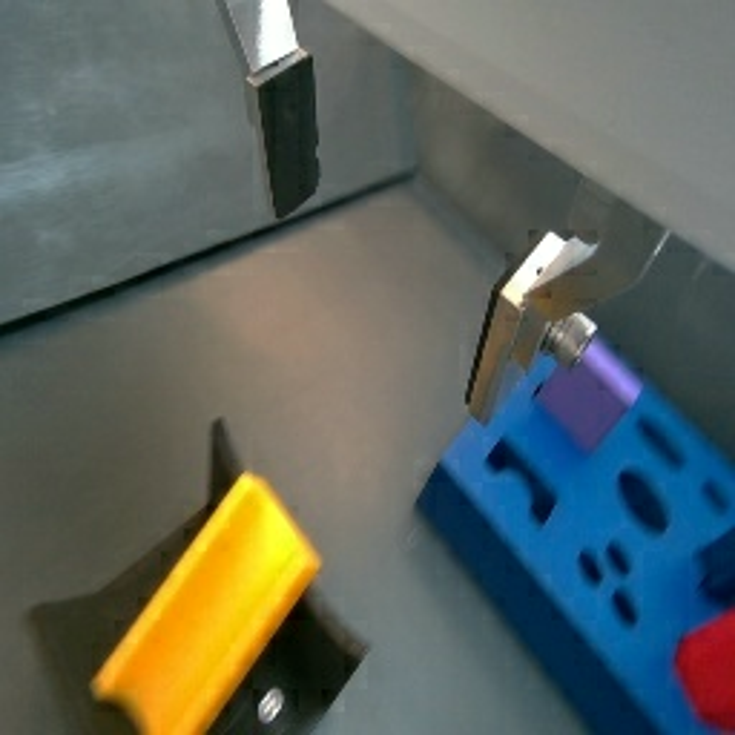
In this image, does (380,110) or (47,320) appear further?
(380,110)

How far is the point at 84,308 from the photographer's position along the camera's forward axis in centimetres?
34.6

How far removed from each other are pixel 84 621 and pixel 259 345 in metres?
0.195

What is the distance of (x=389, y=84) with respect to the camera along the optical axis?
22.47 inches

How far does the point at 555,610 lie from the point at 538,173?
0.378m

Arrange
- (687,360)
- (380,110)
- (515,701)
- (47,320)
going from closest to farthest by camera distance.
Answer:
(515,701) → (47,320) → (687,360) → (380,110)

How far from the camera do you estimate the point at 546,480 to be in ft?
1.062

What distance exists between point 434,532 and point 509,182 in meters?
0.352

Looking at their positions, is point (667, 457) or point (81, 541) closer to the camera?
point (81, 541)

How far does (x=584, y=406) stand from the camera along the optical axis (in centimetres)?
33.9

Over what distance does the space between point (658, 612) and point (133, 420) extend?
36.8 centimetres

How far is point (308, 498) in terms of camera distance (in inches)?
12.58

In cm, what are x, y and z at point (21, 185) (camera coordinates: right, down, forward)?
(-24.0, -9.7, 31.6)

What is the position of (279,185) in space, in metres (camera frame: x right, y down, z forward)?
(-0.028, -0.048, 0.157)

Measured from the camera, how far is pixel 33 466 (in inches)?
10.86

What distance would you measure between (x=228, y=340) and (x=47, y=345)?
127 mm

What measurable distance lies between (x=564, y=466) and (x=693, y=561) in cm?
10.4

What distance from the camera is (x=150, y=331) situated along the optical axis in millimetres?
353

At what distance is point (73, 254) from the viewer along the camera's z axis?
0.335 meters

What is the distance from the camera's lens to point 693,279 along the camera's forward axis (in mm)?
445

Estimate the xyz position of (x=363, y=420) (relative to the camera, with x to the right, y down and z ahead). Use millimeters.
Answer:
(3, 33, 369)

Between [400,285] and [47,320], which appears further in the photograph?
[400,285]

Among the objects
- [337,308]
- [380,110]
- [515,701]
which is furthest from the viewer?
[380,110]
